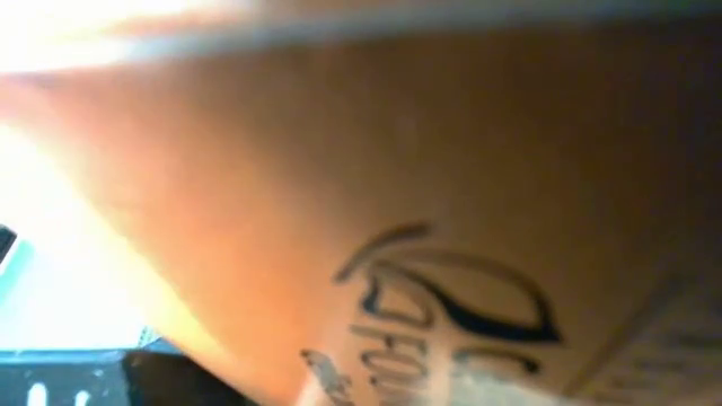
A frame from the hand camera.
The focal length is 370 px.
For this image, determine the depth of the surface at (51, 336). Report lengths in cm. Leave out the unit. -> 31.6
How far off is the surface at (52, 291) from whoever took this picture, in cm? Leave out the unit. -> 33.1
What's the z-distance of the surface at (24, 258) from the camera, in cm? Leave out the unit. -> 33.9
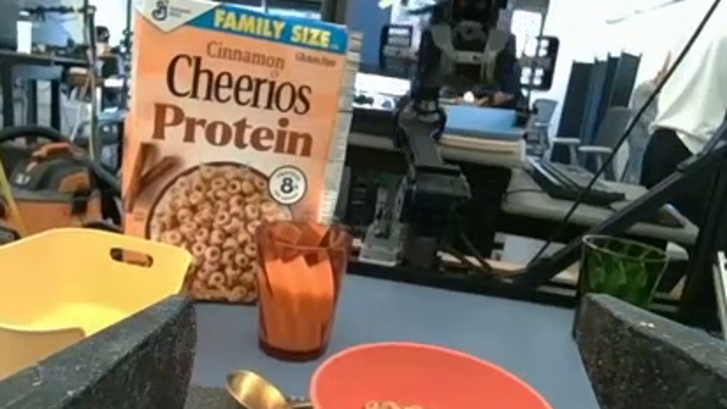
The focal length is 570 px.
For this image, determine the depth of the surface at (334, 295). Report lengths in cm. Leave out the unit. -> 50.6
How far off is the surface at (712, 258) from whoever took this picture, in cm? Leave out the unit. -> 72.2
What's the z-distance of the surface at (694, 348) from the camera, in cm? Leave out the unit. -> 8.6
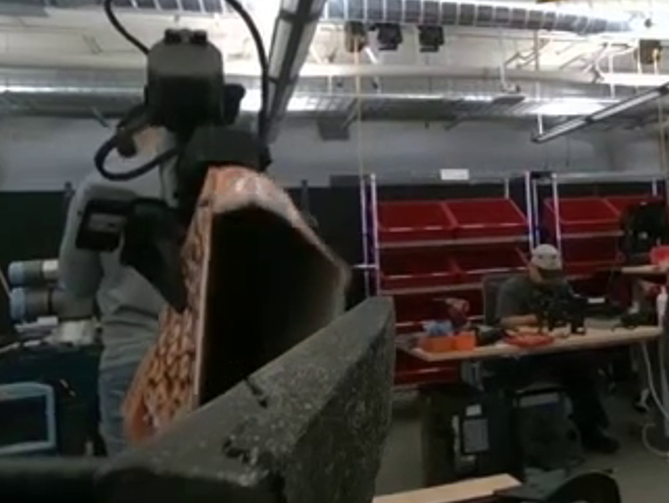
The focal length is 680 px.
For this image, determine the depth of the surface at (530, 501). Report lengths in cm. Leave out the unit. -> 75.1
How far off is the surface at (434, 470) from whoever took this picture, in cm? Leave out the unit. -> 301.4
What's the z-distance of the surface at (507, 318) from the camera, in cm? Leave out the unit. -> 333.3
